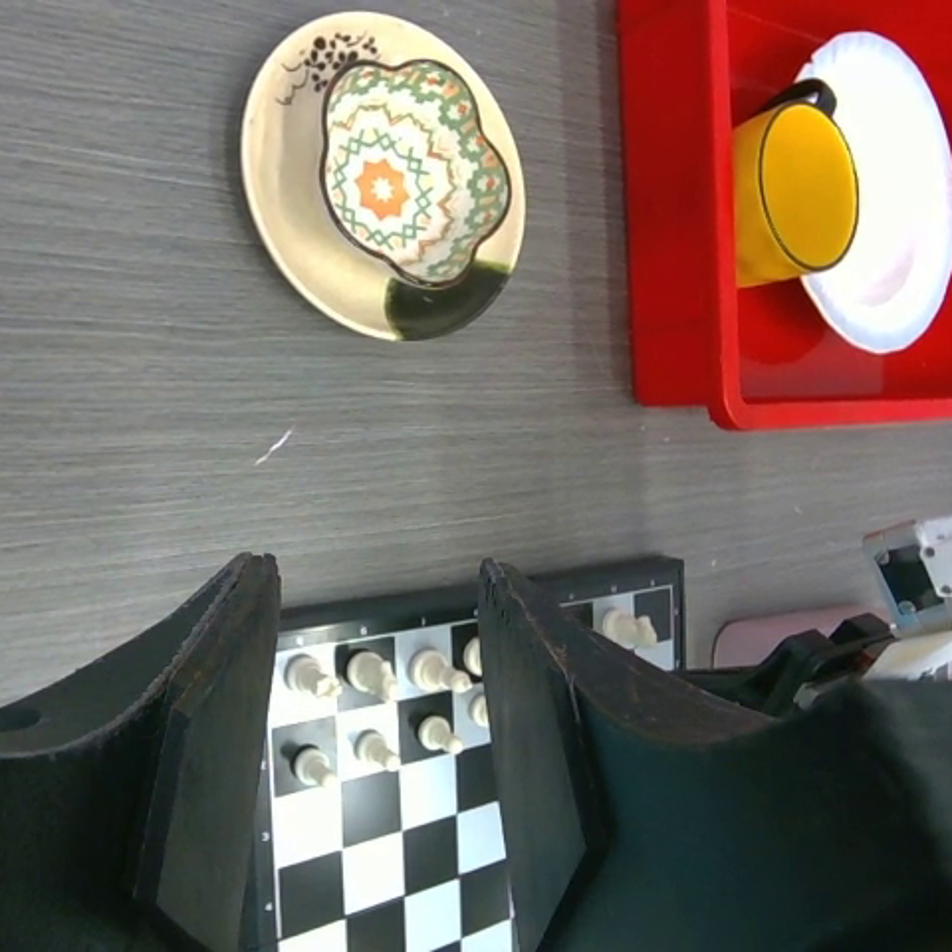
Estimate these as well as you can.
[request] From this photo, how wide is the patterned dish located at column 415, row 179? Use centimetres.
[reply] I'd estimate 8.6 centimetres.
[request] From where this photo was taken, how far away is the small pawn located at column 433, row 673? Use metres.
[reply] 0.373 metres, roughly.
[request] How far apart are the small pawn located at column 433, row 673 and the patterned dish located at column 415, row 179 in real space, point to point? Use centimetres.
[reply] Around 23.7 centimetres.
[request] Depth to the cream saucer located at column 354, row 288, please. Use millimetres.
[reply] Somewhere near 363 millimetres.
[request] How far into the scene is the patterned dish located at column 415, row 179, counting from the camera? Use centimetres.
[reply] Roughly 37.3 centimetres.
